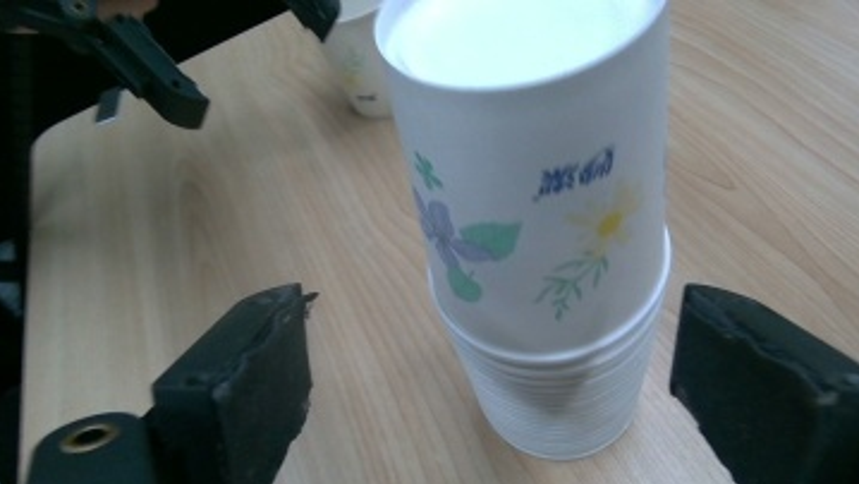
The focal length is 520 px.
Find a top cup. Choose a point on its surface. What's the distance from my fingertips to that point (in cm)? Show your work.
Where the fingertips would meet: pixel (490, 317), depth ≈ 11.2 cm
Top cup: pixel (529, 80), depth ≈ 8.3 cm
Ahead = object depth - fingertip depth = 8.3 - 11.2 = -2.9 cm
Right of the fingertips ≈ 0.4 cm
Down from the fingertips ≈ -4.0 cm
Distance = √(ahead² + right² + down²) = √((-2.9)² + 0.4² + (-4.0)²) = 5.0 cm
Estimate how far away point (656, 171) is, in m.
0.11
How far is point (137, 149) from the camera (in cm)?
42.1
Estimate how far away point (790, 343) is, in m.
0.07
